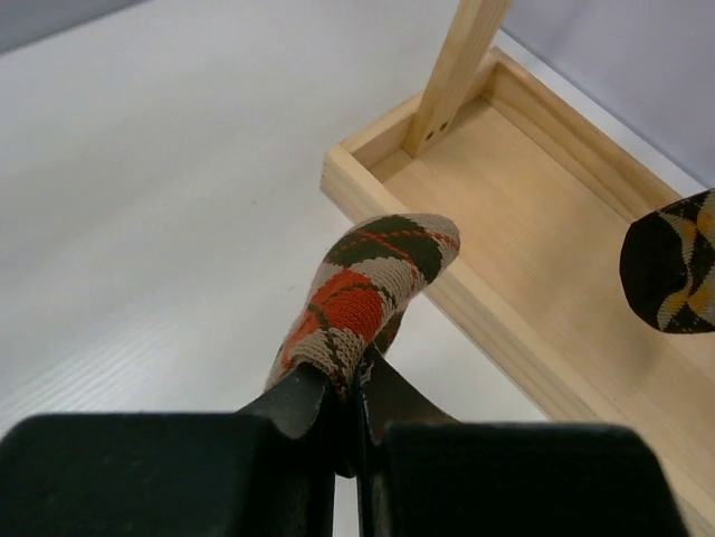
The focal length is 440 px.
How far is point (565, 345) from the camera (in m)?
0.367
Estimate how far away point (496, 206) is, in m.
0.417
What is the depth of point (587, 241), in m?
0.418
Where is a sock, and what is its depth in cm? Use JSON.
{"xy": [668, 245], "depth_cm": 24.7}
